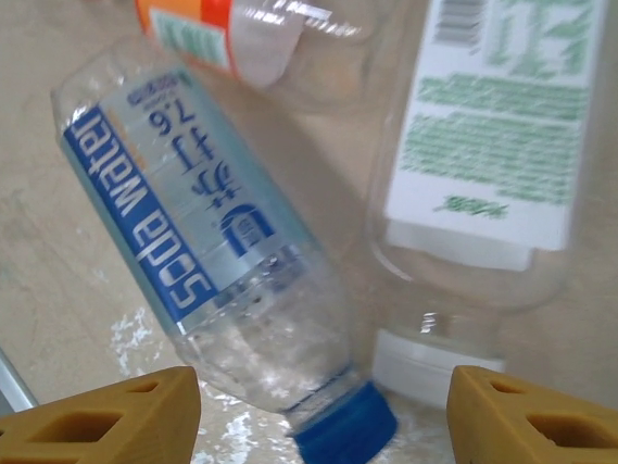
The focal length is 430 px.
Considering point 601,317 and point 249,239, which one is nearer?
point 249,239

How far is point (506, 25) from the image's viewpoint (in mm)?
133

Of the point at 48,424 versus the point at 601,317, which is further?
the point at 601,317

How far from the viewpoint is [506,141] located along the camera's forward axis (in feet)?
0.419

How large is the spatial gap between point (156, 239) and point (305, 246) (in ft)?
0.148

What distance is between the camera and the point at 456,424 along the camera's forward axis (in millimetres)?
88

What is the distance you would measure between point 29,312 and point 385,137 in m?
0.184

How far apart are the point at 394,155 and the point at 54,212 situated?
0.169 meters

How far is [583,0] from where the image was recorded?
0.422 feet

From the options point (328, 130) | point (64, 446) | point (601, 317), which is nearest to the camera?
point (64, 446)

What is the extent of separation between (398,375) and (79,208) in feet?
0.547

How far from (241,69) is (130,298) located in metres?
0.111

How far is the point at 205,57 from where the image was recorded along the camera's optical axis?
160 mm

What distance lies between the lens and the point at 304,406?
0.128 metres

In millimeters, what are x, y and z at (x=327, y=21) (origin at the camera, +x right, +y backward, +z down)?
(8, -194, -96)

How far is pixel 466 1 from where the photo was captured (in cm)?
13.7

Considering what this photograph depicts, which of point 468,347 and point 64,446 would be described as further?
point 468,347

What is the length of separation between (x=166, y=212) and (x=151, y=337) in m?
0.083

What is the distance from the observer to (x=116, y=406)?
73mm

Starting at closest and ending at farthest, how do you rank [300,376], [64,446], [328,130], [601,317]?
[64,446] < [300,376] < [601,317] < [328,130]

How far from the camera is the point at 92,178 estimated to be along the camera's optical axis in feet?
0.452

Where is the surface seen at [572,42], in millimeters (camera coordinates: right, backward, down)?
(81, -128, -58)

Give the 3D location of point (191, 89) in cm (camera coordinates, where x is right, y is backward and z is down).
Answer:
(-4.0, -14.5, -4.8)
